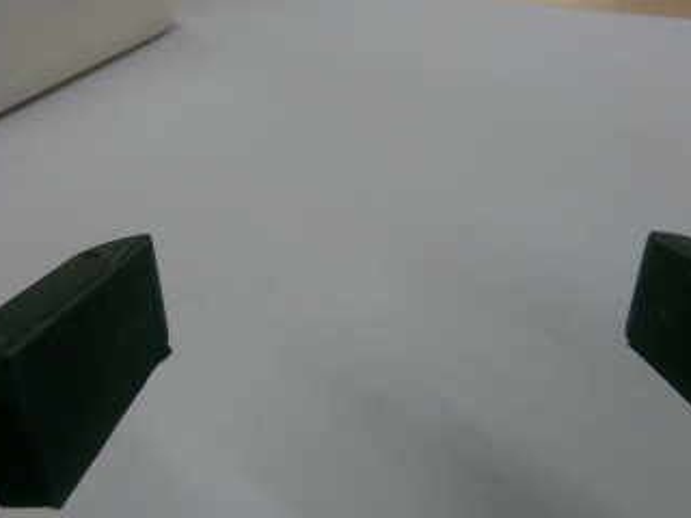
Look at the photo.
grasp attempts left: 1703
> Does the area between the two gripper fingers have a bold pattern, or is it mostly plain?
It's mostly plain, with just some faint smudges and soft shadows.
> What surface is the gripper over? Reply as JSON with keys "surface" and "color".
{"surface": "flat, smooth surface", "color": "light grey"}
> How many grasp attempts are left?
1703 grasp attempts
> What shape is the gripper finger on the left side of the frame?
It's a chunky, angular block with flat faces and a slightly curved top edge.
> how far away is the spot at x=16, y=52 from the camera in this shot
335 millimetres
